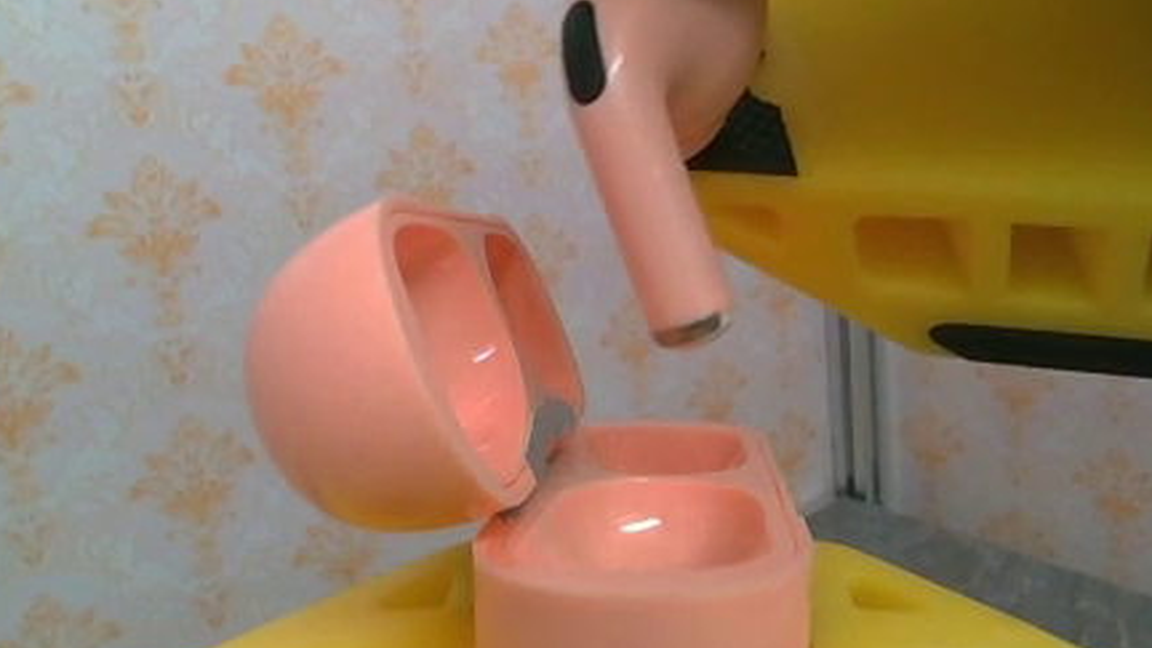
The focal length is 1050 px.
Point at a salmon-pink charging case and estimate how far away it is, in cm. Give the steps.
Location: (409, 348)
Endpoints: (347, 219), (466, 519)
Size in pixels = sqrt((466 - 347)**2 + (519 - 219)**2) = 323 px
Physical size ~ 1.9 cm
Depth = focal length * physical size / size in pixels = 1050 * 1.9 / 323 = 6.2 cm
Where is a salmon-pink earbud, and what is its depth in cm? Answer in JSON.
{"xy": [662, 41], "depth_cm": 7.2}
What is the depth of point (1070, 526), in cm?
71.9
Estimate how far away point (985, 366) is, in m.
0.753
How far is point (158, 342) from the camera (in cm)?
48.7
